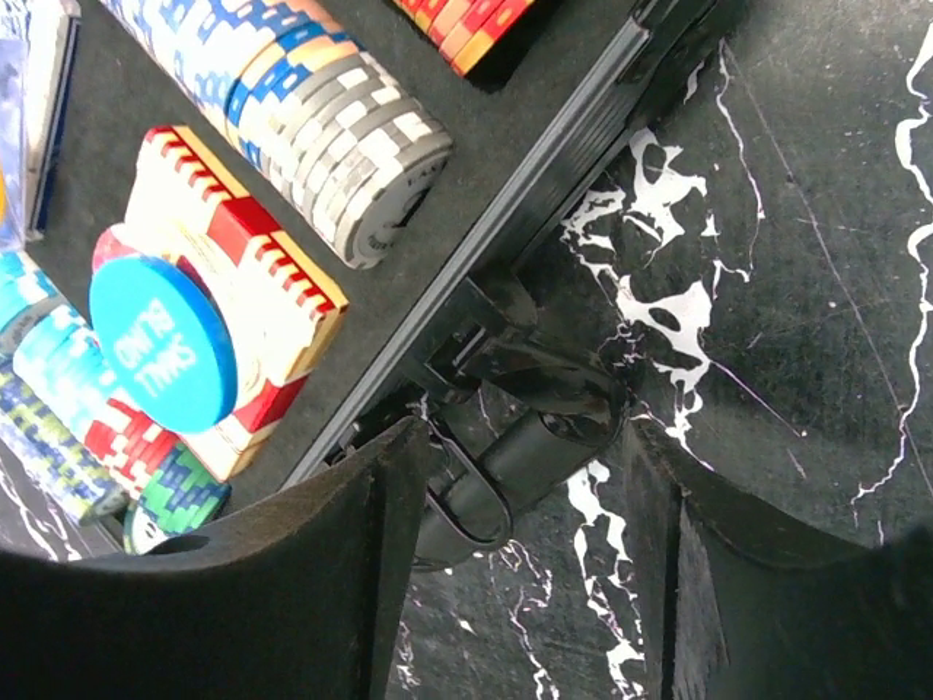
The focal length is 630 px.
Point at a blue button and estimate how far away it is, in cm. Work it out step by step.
Pixel: (161, 328)
Edges: (116, 260), (215, 425)
Size in pixels = √((215 − 116)² + (425 − 260)²) = 192 px
Real size ≈ 4.8 cm
Distance = focal length × real size ÷ size in pixels = 630 × 4.8 ÷ 192 = 15.8 cm
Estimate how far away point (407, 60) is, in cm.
12.8
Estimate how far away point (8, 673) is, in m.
0.039
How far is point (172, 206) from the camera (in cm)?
16.2
